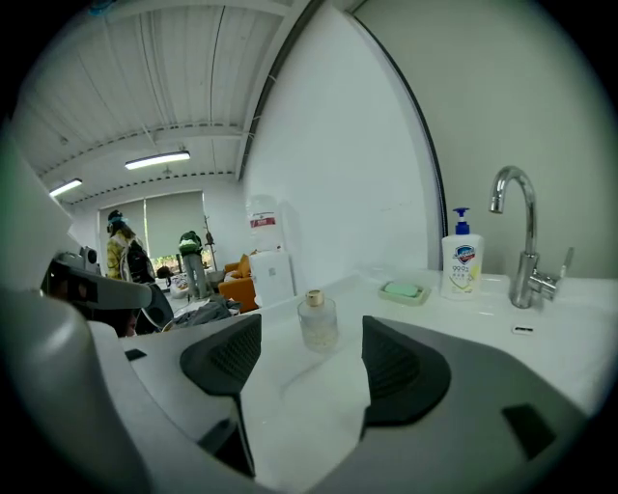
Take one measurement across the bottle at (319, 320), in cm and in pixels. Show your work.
Real size ≈ 6.2 cm
Endpoints: (300, 323), (336, 319)
Size in pixels = √((336 − 300)² + (323 − 319)²) = 36 px
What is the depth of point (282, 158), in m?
1.142
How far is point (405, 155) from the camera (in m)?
0.355
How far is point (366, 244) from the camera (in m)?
0.550
